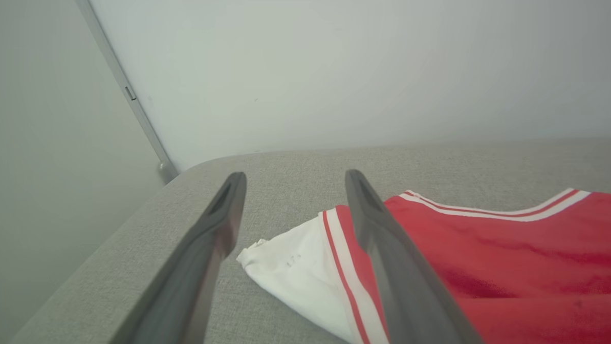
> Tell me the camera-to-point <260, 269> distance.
Approximately 21.4 cm.
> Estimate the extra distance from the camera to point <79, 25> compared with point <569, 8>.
Approximately 14.8 cm.
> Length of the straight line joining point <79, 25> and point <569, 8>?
Approximately 93.8 cm.
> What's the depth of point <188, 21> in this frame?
Approximately 51.1 cm.
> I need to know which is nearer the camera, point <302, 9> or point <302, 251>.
Point <302, 251>.
